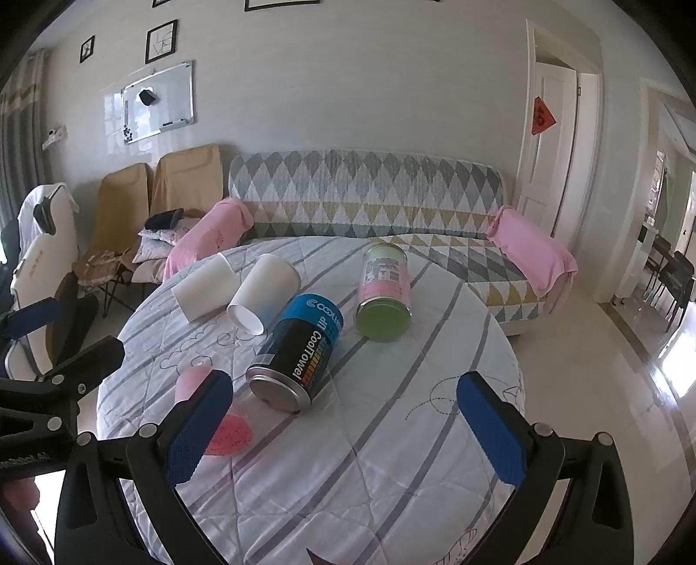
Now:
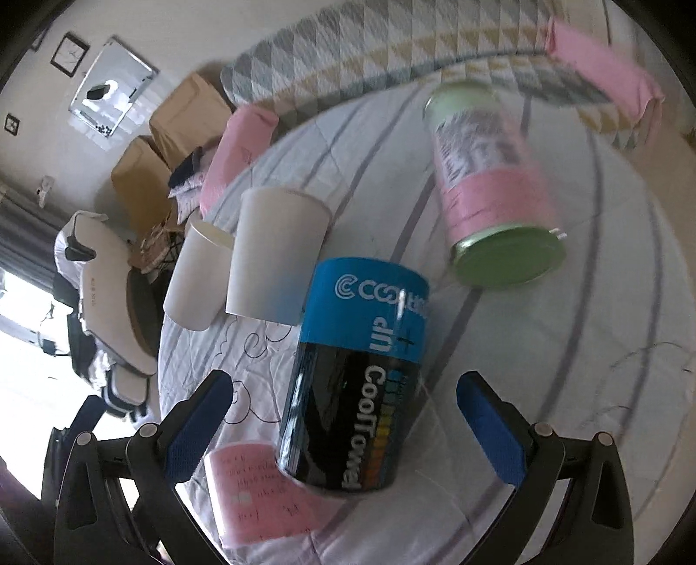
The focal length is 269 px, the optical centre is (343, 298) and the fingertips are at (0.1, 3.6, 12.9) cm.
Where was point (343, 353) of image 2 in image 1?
[305, 323]
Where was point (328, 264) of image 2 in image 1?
[304, 295]
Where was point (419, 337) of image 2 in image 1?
[335, 336]
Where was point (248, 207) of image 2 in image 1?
[265, 259]
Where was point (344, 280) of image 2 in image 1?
[311, 301]
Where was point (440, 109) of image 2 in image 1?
[372, 255]
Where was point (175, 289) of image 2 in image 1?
[191, 282]
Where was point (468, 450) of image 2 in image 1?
[353, 406]
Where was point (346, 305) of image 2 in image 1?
[310, 308]
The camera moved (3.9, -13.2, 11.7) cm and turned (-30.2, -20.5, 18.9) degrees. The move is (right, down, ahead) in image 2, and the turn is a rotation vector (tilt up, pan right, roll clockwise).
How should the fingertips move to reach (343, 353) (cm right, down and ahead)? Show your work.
Match in image 1: (305, 323)
Lens distortion: small
With the camera's turn undone = (305, 323) rotated by (30.2, 20.5, -18.9) degrees = (389, 169)
Shift in y = 169 - 353 = -184 px
Pixels from centre = 169 - 298 = -129 px
Depth = (focal length * move down - pixels from centre * move ahead) / shift = (269 * (-13.2) - (-129) * 11.7) / (-184) = (-3550.8 - (-1509.3)) / (-184) = -2041.5 / (-184) = 11.1 cm
Right of the camera = (x - centre x) * depth / focal length = (343 - 343) * 11.1 / 269 = 0.0 cm
Down from the camera = (y - centre y) * depth / focal length = (353 - 298) * 11.1 / 269 = 2.3 cm
Offset = (right, down, depth) - fingertips = (0.0, 2.3, 11.1) - (0.1, 3.6, 12.9) = (-0.1, -1.3, -1.8) cm
Between the fingers? maybe
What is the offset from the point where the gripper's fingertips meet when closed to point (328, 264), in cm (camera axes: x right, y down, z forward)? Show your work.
Match in image 1: (304, 295)
Lens distortion: small
With the camera's turn undone = (304, 295) rotated by (30.2, 20.5, -18.9) degrees = (378, 136)
Shift in y = 136 - 264 = -128 px
Pixels from centre = 136 - 298 = -162 px
Depth = (focal length * move down - pixels from centre * move ahead) / shift = (269 * (-13.2) - (-162) * 11.7) / (-128) = (-3550.8 - (-1895.4)) / (-128) = -1655.4 / (-128) = 12.9 cm
Right of the camera = (x - centre x) * depth / focal length = (328 - 343) * 12.9 / 269 = -0.7 cm
Down from the camera = (y - centre y) * depth / focal length = (264 - 298) * 12.9 / 269 = -1.6 cm
Offset = (right, down, depth) - fingertips = (-0.7, -1.6, 12.9) - (0.1, 3.6, 12.9) = (-0.8, -5.2, 0.0) cm
Between the fingers? no
